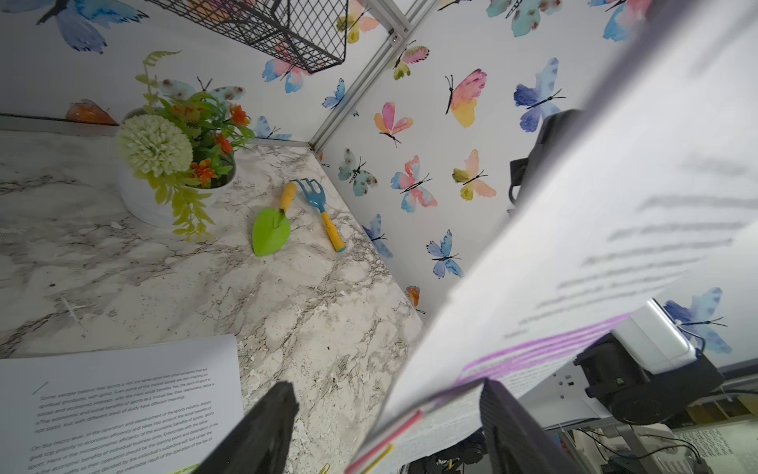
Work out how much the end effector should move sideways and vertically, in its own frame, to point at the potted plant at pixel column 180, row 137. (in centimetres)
It's 23.0 centimeters to the left and 5.1 centimeters up.
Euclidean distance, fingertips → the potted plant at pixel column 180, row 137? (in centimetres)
Distance is 34.8 centimeters.
